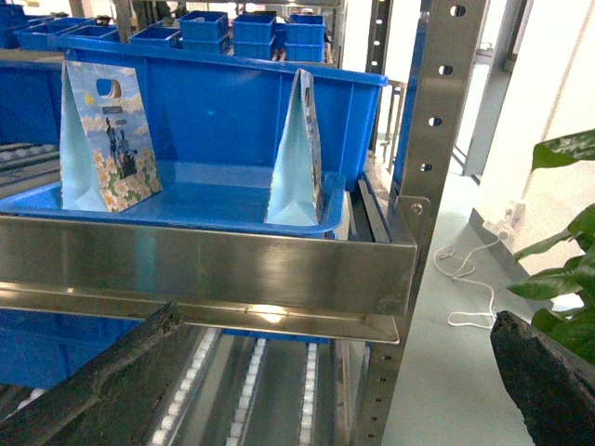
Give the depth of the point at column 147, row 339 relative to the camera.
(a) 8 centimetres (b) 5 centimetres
(a) 8 centimetres
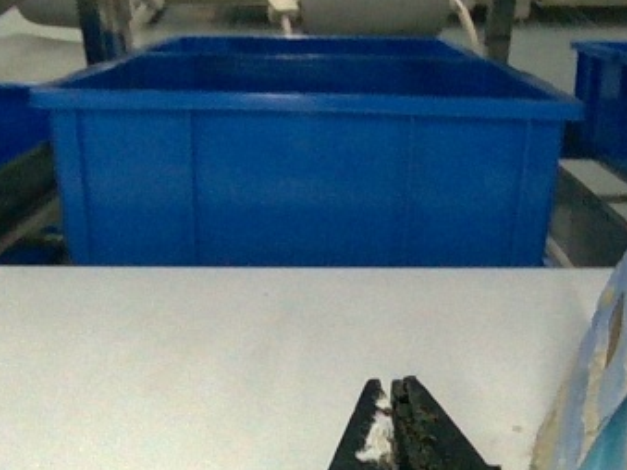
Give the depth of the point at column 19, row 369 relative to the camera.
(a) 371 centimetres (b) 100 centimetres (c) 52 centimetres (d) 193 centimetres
(c) 52 centimetres
